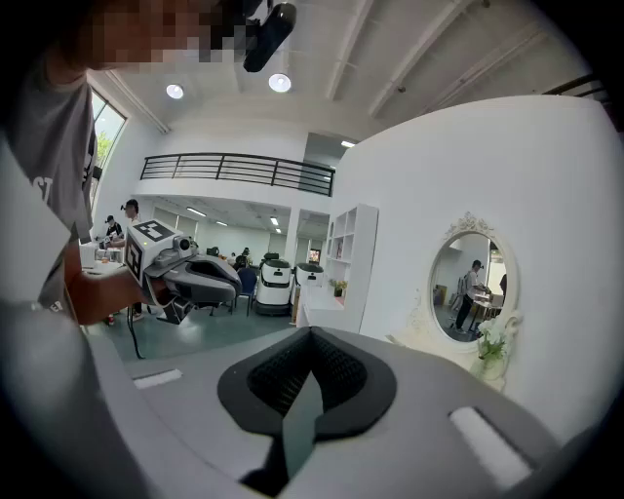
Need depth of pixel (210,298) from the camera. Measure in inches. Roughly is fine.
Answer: 7 in or so.
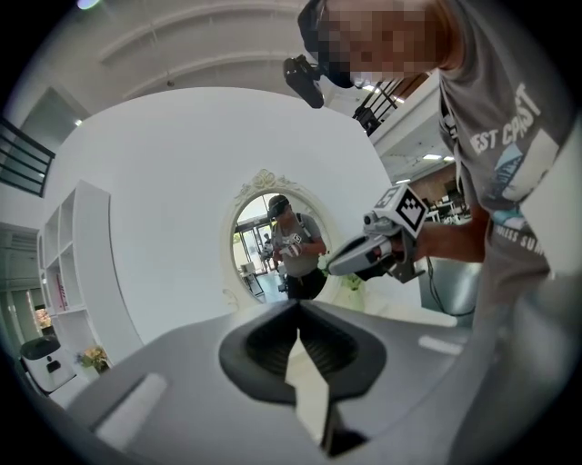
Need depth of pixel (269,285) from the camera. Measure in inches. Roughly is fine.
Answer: 25 in or so.
